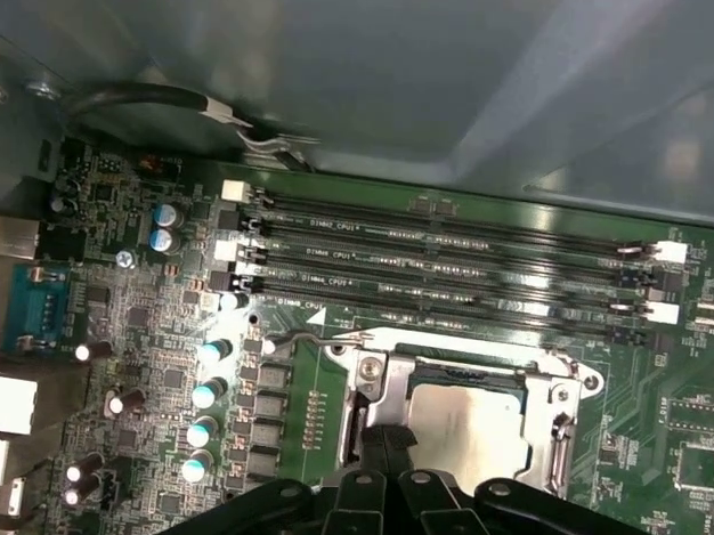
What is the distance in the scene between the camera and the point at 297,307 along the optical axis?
0.547ft

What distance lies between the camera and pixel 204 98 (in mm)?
119

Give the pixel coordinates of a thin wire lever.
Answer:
(316,334)

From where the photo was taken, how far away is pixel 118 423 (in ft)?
0.543

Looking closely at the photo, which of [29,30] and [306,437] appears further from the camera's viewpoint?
[306,437]

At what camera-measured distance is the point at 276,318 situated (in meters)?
0.167

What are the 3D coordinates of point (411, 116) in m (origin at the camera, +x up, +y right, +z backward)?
(0.038, 0.014, -0.115)

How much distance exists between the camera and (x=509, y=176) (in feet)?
0.475

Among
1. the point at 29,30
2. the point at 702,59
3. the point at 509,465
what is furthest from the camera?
the point at 509,465

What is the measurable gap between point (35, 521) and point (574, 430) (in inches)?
7.74

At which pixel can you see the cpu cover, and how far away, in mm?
(386, 394), 160 mm

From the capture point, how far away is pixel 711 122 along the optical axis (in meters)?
0.088

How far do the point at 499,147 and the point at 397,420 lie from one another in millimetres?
97

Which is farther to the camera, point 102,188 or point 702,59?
point 102,188

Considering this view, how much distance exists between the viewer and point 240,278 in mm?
153

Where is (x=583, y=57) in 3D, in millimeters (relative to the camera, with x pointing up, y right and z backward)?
(34, 36, -73)

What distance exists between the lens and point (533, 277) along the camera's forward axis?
16.6cm

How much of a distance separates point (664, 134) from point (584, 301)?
0.082 m

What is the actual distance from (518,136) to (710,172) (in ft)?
0.174
